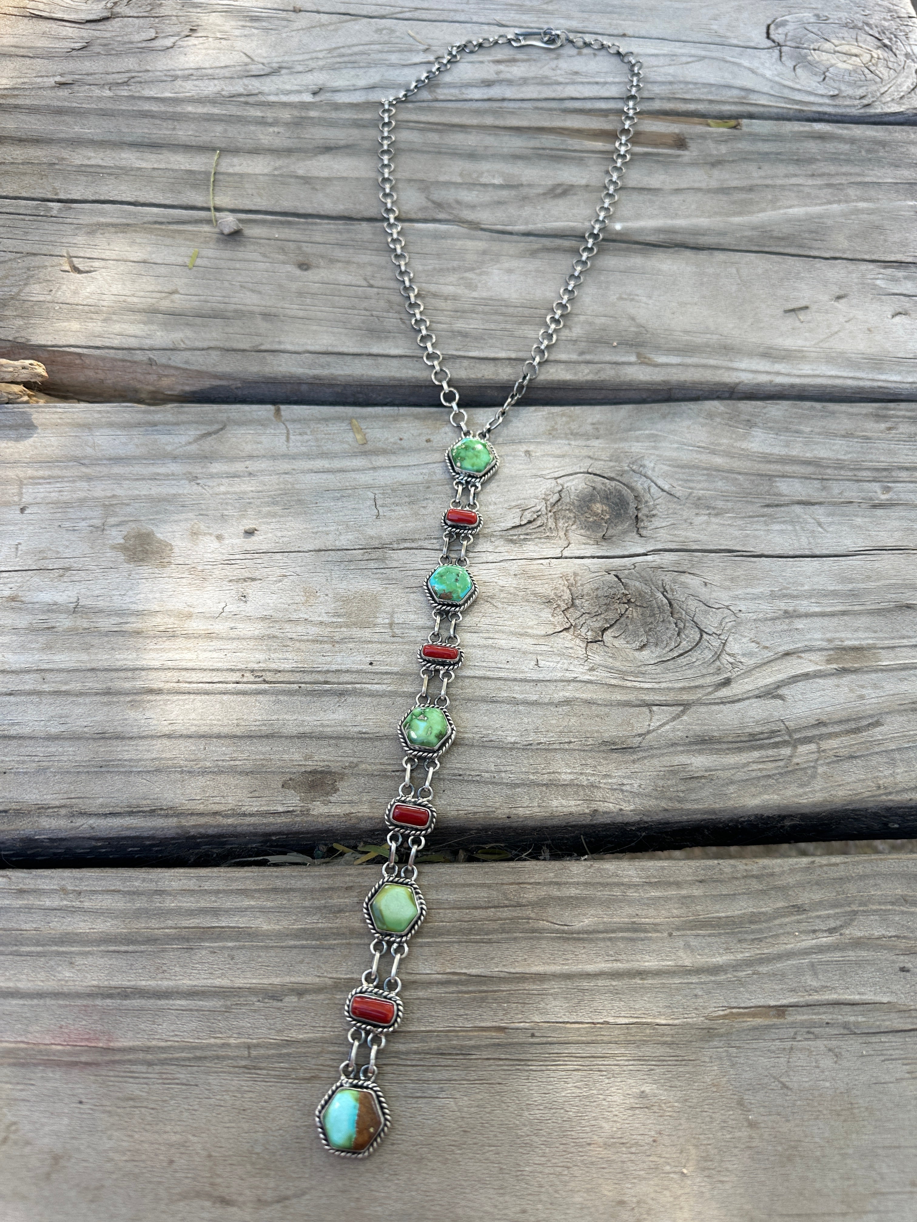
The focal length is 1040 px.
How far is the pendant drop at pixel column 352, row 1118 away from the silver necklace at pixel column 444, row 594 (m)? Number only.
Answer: 0.14
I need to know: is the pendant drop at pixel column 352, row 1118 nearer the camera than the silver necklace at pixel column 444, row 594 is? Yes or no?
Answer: Yes
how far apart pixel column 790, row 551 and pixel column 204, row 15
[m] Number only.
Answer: 0.30
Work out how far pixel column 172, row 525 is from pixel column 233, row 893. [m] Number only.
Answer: 0.11
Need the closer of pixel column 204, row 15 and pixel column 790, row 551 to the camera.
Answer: pixel column 790, row 551
